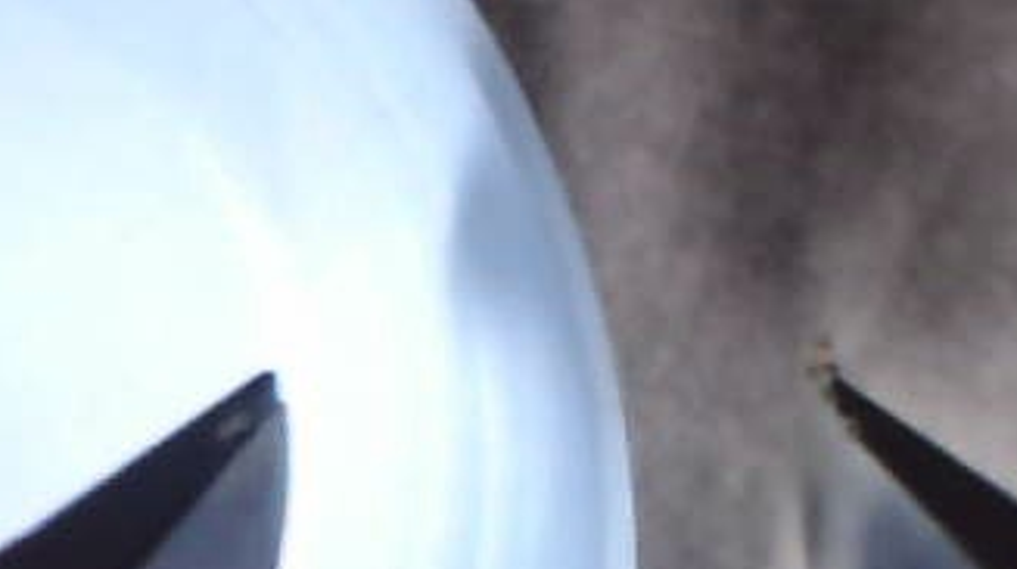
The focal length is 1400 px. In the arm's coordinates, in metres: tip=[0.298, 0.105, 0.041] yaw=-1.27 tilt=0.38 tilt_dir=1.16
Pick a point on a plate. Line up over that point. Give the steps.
Plate: pixel (10, 88)
Where the gripper would land: (591, 430)
Offset right in the image ~ -0.076 m
Offset up in the image ~ 0.028 m
Image right, in the arm's axes = (cos(yaw), sin(yaw)) = (cos(-1.27), sin(-1.27)) = (0.296, -0.955)
Image up, in the arm's axes = (-sin(yaw), cos(yaw)) = (0.955, 0.296)
Move = offset right * image right + offset up * image up = -0.076 * (0.296, -0.955) + 0.028 * (0.955, 0.296) = (0.004, 0.081) m
New position = tip + move = (0.298, 0.105) + (0.004, 0.081) = (0.302, 0.186) m
Length of the move = sqrt(0.004**2 + 0.081**2) = 0.081 m
Lined up before the move (within 0.02 m)? 0.081 >= 0.02, so no
